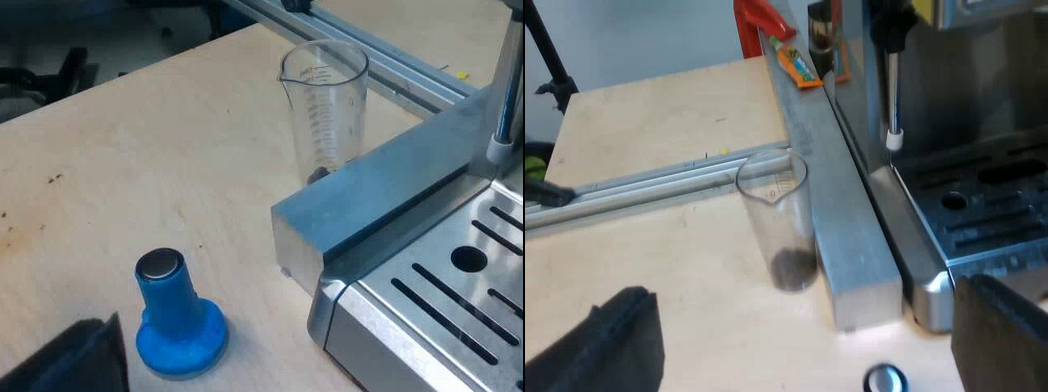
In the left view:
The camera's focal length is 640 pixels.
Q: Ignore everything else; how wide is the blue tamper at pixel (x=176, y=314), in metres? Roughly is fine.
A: 0.04 metres
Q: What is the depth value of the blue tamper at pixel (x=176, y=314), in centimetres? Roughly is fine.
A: 34 centimetres
